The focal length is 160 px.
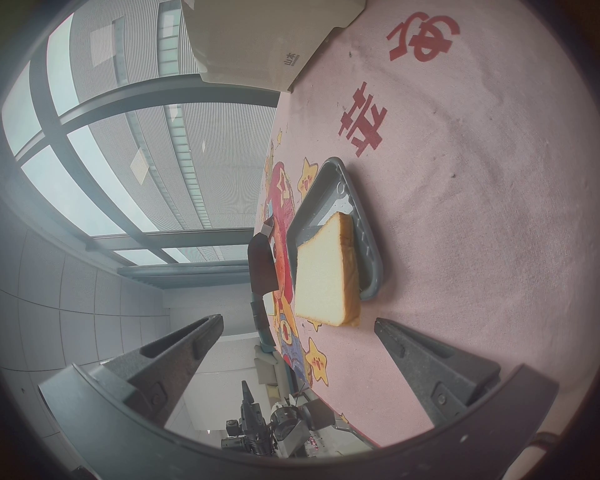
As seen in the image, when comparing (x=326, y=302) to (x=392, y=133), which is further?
(x=326, y=302)

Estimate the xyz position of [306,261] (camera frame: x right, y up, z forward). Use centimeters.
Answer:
(0.7, -2.2, 15.9)

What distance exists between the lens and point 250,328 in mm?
3440

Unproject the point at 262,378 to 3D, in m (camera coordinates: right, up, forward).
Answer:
(-0.829, -3.126, 2.892)

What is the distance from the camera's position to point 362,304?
0.347ft

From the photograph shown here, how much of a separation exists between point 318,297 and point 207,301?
4.10m

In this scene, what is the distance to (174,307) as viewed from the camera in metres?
3.01

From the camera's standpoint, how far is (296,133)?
21.2cm

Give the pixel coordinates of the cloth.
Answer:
[500,187]

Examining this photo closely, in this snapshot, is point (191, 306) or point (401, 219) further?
point (191, 306)

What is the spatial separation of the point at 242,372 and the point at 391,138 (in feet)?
14.98

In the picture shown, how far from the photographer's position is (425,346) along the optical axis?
0.06m

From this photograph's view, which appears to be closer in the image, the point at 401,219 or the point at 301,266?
the point at 401,219

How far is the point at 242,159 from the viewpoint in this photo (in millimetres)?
840

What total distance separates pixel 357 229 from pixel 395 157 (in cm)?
5.0

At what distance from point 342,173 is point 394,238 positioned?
0.05m

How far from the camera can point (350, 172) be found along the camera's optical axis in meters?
0.11

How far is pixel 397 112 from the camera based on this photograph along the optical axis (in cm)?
6.6
